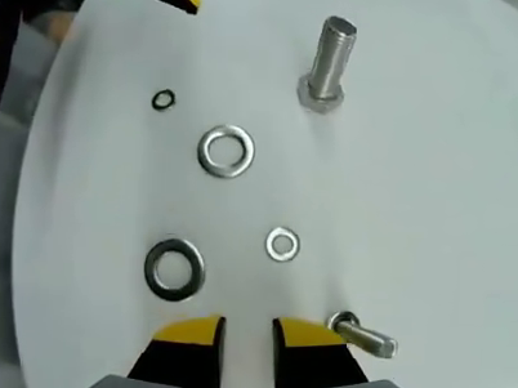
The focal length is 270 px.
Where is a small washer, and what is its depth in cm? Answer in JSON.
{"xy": [286, 257], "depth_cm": 15.0}
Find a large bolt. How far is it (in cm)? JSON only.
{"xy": [318, 90], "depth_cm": 16.2}
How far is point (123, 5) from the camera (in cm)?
22.8
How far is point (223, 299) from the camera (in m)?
0.144
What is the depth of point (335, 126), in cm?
17.3
